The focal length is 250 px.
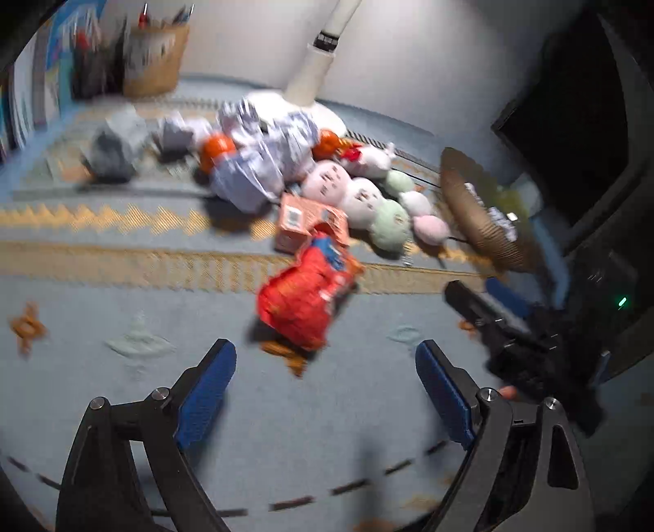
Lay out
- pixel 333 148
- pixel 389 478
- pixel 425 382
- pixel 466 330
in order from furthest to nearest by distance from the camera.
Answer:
1. pixel 333 148
2. pixel 466 330
3. pixel 389 478
4. pixel 425 382

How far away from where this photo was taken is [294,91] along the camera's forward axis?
0.998ft

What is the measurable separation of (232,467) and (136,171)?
0.792 feet

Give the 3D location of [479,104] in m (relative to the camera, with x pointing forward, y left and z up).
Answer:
(0.403, -0.364, 0.395)

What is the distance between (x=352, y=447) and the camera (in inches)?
5.17

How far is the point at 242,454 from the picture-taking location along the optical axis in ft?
0.349

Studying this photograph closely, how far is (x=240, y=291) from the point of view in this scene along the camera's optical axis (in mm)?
158

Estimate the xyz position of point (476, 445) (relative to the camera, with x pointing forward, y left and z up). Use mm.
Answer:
(47, -42, -47)

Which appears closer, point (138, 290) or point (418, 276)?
point (138, 290)

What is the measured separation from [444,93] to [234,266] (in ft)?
1.784

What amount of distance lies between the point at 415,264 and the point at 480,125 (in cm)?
50.9

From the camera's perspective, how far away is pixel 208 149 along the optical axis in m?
0.173

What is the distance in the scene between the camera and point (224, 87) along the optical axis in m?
0.309

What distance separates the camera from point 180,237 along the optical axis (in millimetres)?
158

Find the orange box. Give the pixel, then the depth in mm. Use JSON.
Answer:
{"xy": [307, 221], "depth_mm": 188}

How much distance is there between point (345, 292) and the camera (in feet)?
0.636

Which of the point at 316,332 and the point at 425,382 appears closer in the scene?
the point at 425,382

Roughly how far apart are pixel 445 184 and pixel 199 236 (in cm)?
31.2

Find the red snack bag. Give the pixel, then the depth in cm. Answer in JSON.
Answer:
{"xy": [307, 299], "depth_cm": 14.1}
